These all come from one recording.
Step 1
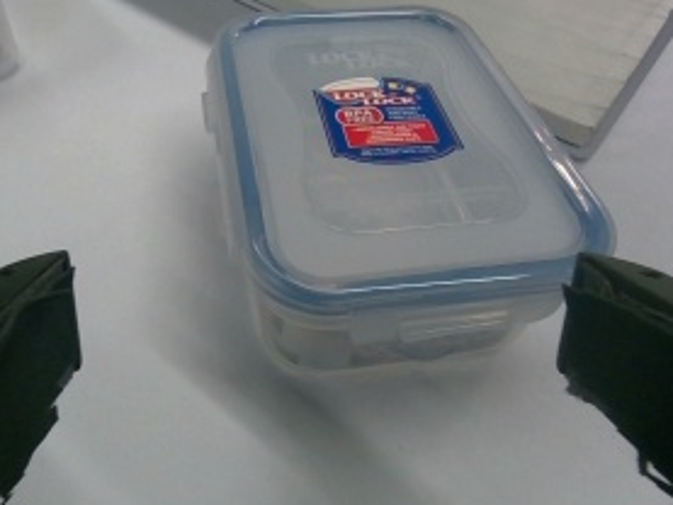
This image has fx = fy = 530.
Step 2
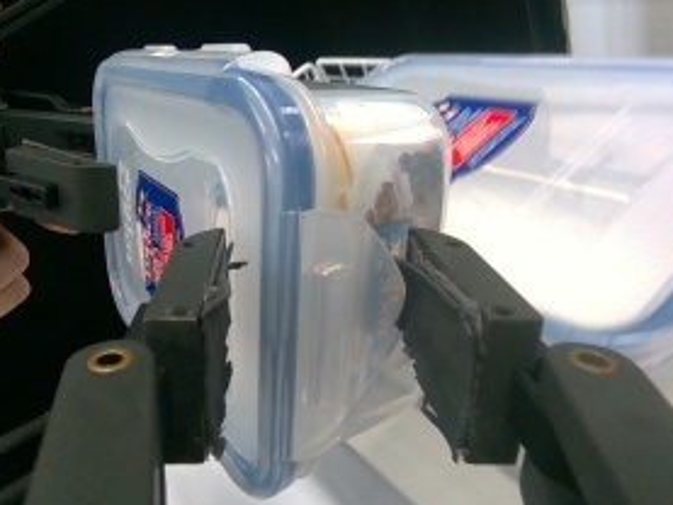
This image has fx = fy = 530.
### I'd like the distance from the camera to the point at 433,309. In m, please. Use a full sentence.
The range from the camera to the point at 433,309 is 0.090 m.

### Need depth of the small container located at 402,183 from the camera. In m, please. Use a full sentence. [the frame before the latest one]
The camera is separated from the small container located at 402,183 by 0.141 m.

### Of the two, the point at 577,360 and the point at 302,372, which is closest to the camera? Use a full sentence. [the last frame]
Of the point at 577,360 and the point at 302,372, the one in front from the camera's view is the point at 577,360.

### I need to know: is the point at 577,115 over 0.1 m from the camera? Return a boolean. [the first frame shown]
True

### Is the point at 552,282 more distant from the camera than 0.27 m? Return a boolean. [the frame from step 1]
False

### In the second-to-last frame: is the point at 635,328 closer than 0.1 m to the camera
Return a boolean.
True

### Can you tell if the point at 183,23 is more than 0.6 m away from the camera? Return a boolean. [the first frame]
False

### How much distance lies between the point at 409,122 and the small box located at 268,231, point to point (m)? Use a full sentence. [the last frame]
The point at 409,122 and the small box located at 268,231 are 0.040 m apart.

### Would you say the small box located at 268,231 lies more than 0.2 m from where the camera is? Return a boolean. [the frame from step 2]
False

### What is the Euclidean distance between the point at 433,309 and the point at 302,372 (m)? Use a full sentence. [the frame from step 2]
The segment joining the point at 433,309 and the point at 302,372 has a length of 0.030 m.

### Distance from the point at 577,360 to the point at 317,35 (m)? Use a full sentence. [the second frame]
The distance separating the point at 317,35 and the point at 577,360 is roughly 1.526 m.

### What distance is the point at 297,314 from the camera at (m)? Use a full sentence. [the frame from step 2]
Relative to the camera, the point at 297,314 sits at a depth of 0.096 m.

